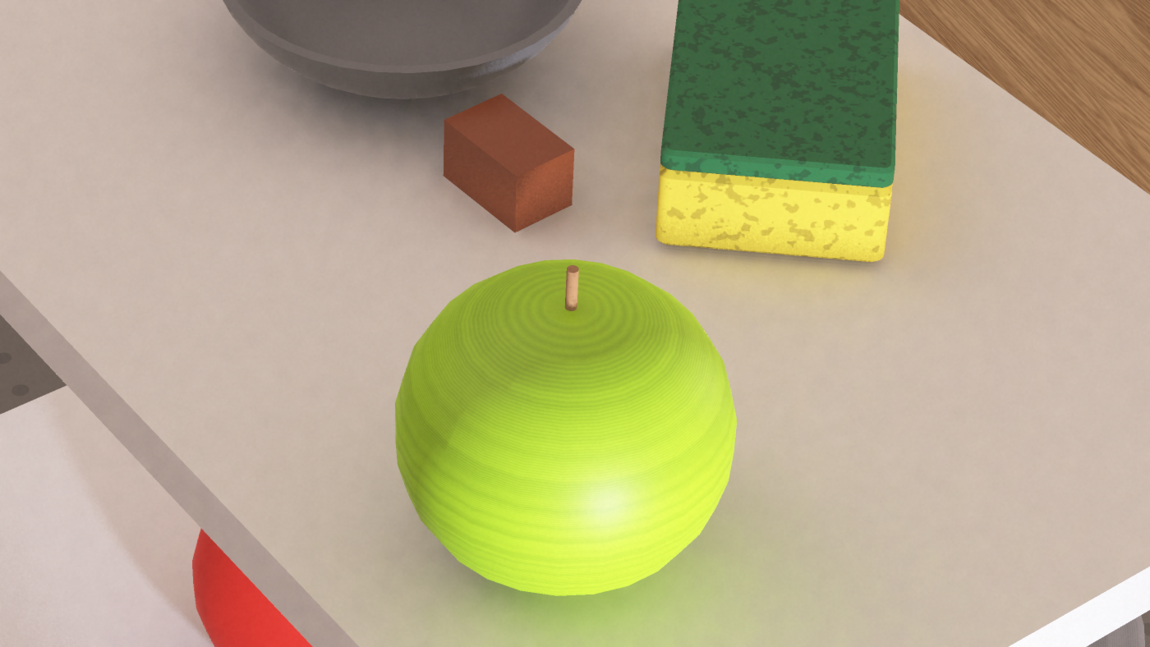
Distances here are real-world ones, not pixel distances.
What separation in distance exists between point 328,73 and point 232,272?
0.060m

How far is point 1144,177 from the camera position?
10.225ft

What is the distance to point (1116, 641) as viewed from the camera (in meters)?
1.603

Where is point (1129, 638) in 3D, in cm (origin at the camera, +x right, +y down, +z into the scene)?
(27.1, 15.4, 160.1)

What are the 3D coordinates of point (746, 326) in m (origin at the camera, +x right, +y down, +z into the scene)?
(0.040, 0.001, 0.774)

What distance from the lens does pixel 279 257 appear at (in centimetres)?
78.7

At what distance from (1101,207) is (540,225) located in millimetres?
140

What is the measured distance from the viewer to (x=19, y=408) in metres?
1.064

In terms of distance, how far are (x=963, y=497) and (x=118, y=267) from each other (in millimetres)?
208

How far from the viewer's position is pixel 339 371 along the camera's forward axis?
757 mm

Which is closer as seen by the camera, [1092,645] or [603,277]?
[603,277]

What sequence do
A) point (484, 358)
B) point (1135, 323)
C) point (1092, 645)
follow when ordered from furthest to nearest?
point (1092, 645) → point (1135, 323) → point (484, 358)

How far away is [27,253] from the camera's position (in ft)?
2.575

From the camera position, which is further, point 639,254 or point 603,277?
point 639,254

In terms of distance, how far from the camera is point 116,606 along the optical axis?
3.272 feet

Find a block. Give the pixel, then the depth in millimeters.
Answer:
[508,162], 790 millimeters

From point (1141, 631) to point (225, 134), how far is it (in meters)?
0.883

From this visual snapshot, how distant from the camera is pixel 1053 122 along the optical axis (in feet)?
10.426
